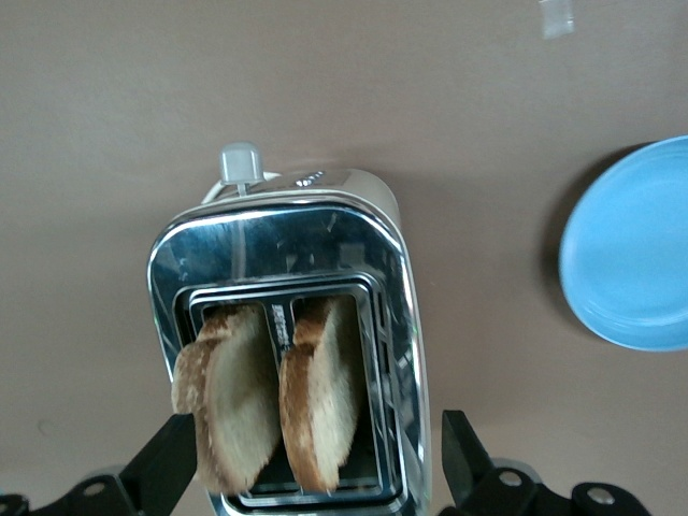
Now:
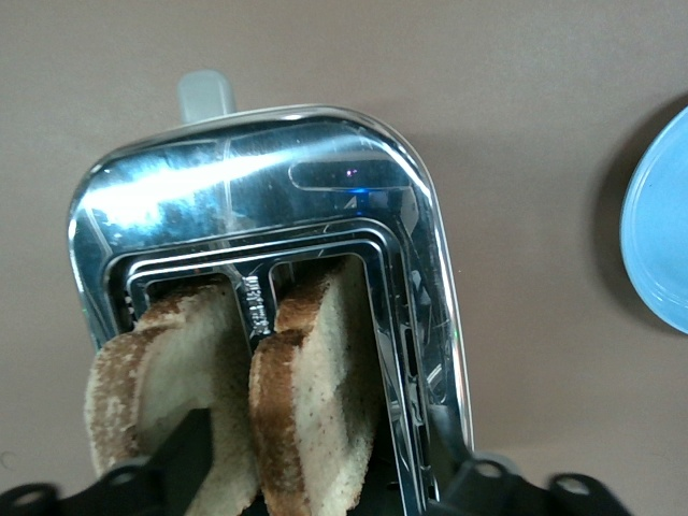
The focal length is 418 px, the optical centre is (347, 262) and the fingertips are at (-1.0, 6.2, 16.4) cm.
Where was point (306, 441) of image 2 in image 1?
[315, 418]
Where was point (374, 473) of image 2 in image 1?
[357, 444]
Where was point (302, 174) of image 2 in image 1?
[316, 241]
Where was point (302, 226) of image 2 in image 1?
[315, 274]
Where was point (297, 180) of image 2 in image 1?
[312, 244]
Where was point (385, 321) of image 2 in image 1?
[369, 338]
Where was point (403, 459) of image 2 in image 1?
[379, 430]
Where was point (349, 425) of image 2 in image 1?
[341, 407]
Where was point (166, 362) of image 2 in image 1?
[221, 363]
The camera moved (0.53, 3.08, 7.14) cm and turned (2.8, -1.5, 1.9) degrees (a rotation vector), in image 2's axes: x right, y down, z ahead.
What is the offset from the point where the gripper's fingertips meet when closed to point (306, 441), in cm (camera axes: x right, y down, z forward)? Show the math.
Same point in image 1: (315, 418)
Lens distortion: small
Corrected for the turn = (315, 418) rotated by (-2.8, 1.5, -1.9) degrees = (331, 442)
Parallax in x = 331 - 306 = 25 px
Pixels from centre = 331 - 347 = -16 px
Depth = (focal length * move right - pixels from centre * move ahead) / parallax = (418 * 0.53 - (-16) * 7.14) / 25 = (221.54 - (-114.24)) / 25 = 335.78 / 25 = 13.4 cm
Right of the camera = (x - centre x) * depth / focal length = (306 - 347) * 13.4 / 418 = -1.3 cm
Down from the camera = (y - centre y) * depth / focal length = (441 - 262) * 13.4 / 418 = 5.7 cm
From the fingertips = (right, down, depth) - fingertips = (-1.3, 5.7, 13.4) - (-1.0, 6.2, 16.4) = (-0.3, -0.5, -3.0) cm
Between the fingers? maybe
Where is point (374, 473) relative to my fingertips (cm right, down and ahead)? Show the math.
Same point in image 1: (357, 444)
Lens distortion: small
Corrected for the turn = (357, 444) rotated by (-2.8, 1.5, -1.9) degrees = (375, 468)
Parallax in y = 468 - 473 = -5 px, too small to triangulate
Depth by eye: about 19.8 cm
Right of the camera = (x - centre x) * depth / focal length = (374 - 347) * 19.8 / 418 = 1.3 cm
Down from the camera = (y - centre y) * depth / focal length = (473 - 262) * 19.8 / 418 = 10.0 cm
From the fingertips = (right, down, depth) - fingertips = (1.3, 10.0, 19.8) - (-1.0, 6.2, 16.4) = (2.3, 3.8, 3.4) cm
Between the fingers? no
